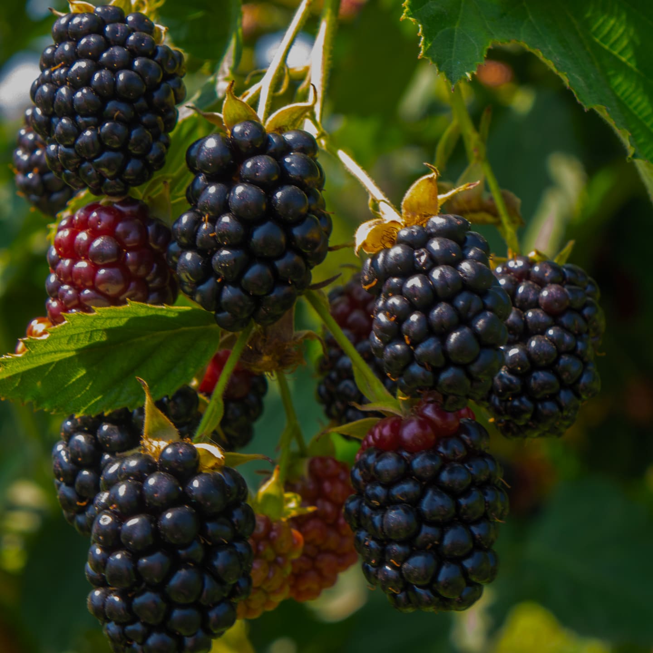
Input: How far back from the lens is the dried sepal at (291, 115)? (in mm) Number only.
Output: 154
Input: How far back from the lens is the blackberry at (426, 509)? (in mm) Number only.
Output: 144
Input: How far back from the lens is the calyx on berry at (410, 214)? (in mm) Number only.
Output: 155
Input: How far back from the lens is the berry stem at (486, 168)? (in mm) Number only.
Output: 178
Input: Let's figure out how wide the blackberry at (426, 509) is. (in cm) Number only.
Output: 2.0
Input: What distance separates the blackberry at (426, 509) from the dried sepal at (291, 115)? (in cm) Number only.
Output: 5.3
